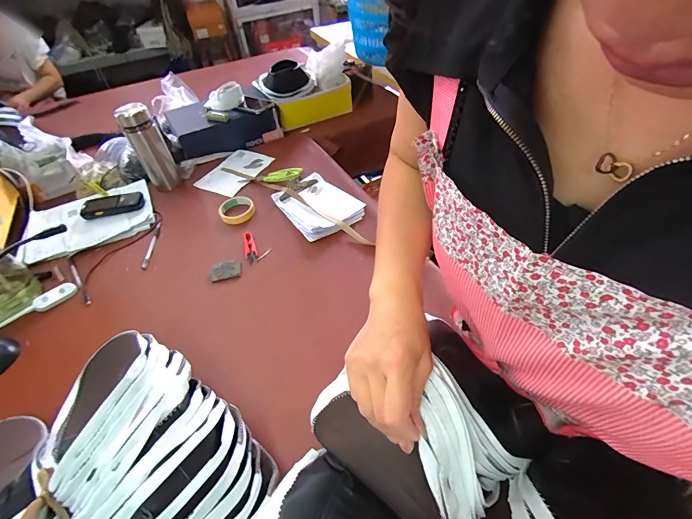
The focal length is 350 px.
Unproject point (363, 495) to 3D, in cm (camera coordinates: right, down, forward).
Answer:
(1.9, 25.4, 37.4)

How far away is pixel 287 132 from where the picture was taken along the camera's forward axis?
112.4cm

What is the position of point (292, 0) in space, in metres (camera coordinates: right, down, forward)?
(-0.328, -1.582, 2.118)

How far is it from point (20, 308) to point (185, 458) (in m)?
0.623

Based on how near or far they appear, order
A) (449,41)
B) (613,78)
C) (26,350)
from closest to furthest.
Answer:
(613,78)
(449,41)
(26,350)

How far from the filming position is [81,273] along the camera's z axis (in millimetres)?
781

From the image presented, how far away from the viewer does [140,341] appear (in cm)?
49.6

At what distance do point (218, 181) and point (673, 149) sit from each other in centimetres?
98.8

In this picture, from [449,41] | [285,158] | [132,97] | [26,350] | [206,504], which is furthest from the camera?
[132,97]

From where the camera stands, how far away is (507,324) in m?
0.323

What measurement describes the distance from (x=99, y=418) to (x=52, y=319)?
0.438m

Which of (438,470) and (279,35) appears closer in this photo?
(438,470)

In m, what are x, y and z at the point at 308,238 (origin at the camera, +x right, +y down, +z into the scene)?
(-0.086, -0.047, 0.794)

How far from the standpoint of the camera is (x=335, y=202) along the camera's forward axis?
858mm

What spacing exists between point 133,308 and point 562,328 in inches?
29.91

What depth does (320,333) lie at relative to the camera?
2.246 ft

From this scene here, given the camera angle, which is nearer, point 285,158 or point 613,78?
point 613,78

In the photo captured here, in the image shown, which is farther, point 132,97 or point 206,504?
point 132,97

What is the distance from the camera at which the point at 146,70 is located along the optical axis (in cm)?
223.6

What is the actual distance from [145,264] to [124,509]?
0.554m

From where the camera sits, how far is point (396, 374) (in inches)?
11.64

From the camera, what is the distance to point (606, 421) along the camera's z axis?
10.43 inches

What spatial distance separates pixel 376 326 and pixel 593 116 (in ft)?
0.781
